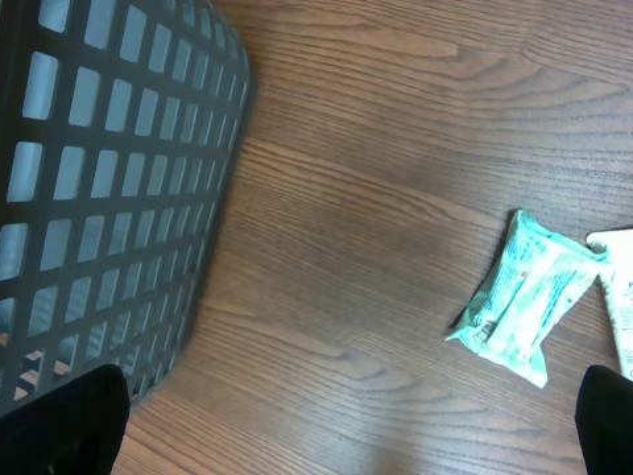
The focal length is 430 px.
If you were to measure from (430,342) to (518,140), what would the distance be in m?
0.19

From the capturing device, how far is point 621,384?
7.6 cm

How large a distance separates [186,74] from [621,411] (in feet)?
0.92

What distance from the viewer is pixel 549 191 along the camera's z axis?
33.5 cm

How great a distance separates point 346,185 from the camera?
1.266 feet

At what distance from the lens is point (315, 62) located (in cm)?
38.4

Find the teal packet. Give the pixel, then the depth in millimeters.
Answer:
(526,297), 334 millimeters

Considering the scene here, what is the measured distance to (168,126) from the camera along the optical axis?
27.5cm

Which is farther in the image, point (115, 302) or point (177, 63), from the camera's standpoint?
point (115, 302)

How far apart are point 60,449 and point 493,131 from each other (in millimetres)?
350

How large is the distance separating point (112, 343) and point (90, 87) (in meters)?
0.18

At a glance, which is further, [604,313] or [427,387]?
[427,387]

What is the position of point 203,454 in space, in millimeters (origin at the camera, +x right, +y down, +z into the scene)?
(-120, 232, 464)

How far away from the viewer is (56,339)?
24.1 centimetres

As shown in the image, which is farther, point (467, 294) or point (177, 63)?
point (467, 294)

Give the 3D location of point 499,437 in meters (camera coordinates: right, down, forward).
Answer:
(0.162, 0.177, 0.365)

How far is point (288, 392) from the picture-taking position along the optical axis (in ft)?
1.39

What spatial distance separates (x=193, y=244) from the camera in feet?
1.26
